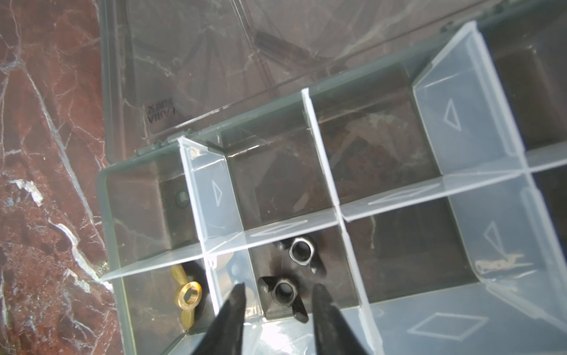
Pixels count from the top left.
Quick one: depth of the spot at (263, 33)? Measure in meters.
From the viewpoint of this photo, the spot at (263, 33) is 0.17 m away.
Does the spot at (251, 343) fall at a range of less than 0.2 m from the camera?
yes
